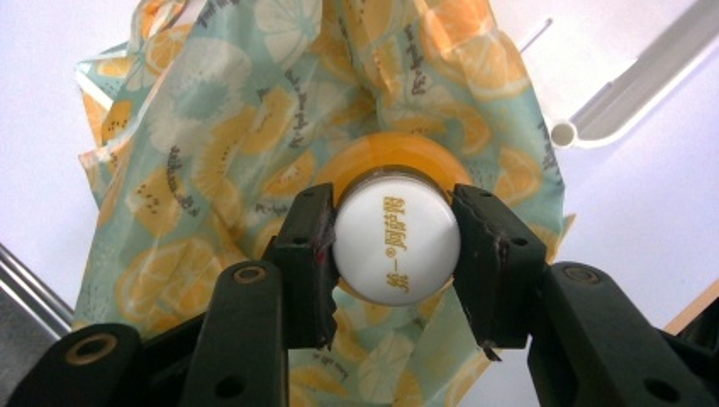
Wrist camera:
How far away from the viewer does the white cap at pixel (x=395, y=248) sit in cm? Just the number.
9.1
How far off is the fruit-print cloth at pixel (x=211, y=153) from whoever took this picture in cm? Just the number.
14.9
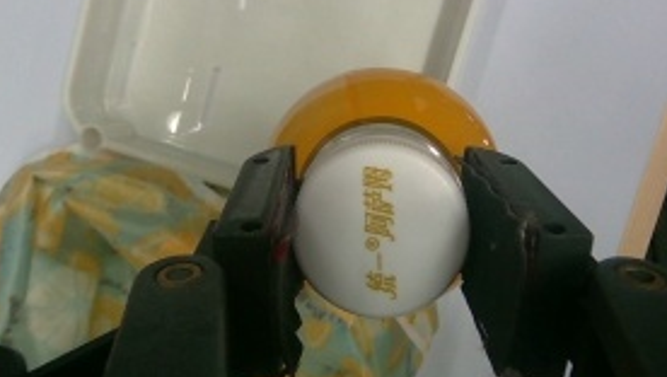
How far away from the viewer does the point at (x=80, y=153) sit in cm? Just the number.
30.7
How far off is the bottle at pixel (x=380, y=216) from whoever took this picture in cm? Just the number.
9.3
